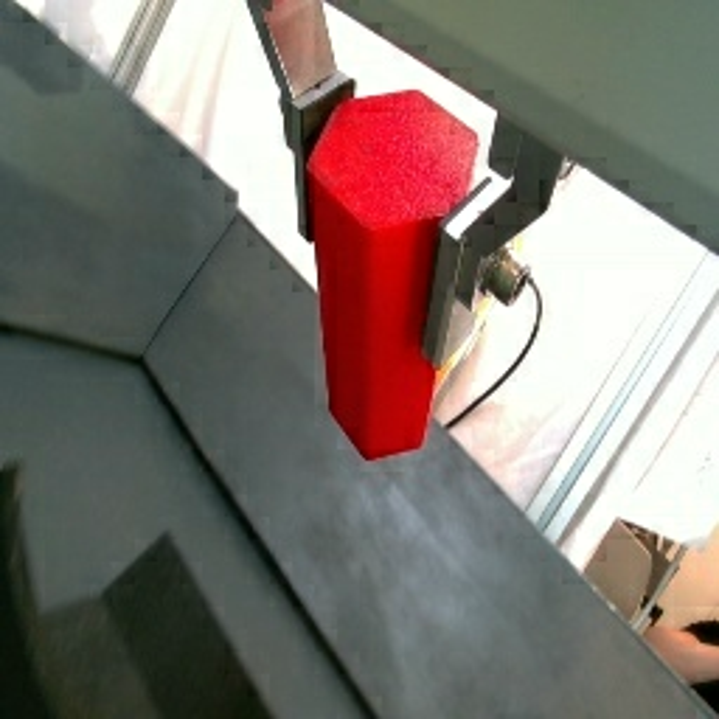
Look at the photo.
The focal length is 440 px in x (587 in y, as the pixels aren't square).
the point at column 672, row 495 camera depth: 41cm
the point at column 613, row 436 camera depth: 46cm
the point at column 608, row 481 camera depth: 45cm
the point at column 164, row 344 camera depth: 46cm
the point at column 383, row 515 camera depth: 40cm
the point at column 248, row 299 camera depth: 51cm
